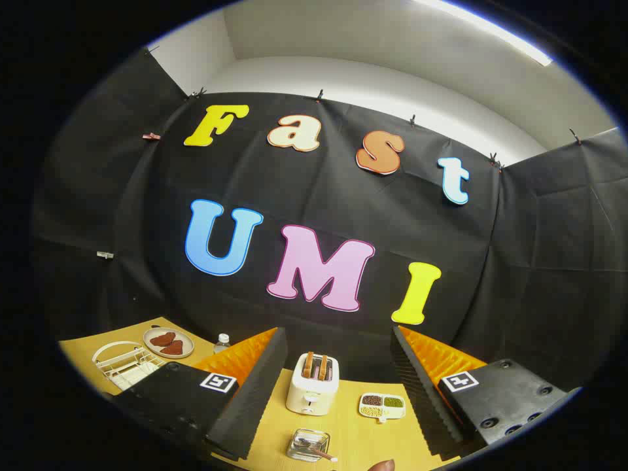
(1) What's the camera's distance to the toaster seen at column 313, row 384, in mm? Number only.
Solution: 390
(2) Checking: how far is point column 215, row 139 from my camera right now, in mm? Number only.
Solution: 821
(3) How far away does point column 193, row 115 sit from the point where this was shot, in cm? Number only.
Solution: 84.8
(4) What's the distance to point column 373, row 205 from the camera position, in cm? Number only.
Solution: 77.4
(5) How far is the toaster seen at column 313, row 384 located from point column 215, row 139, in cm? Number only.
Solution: 110.3
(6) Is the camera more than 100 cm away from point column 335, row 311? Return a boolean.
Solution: false
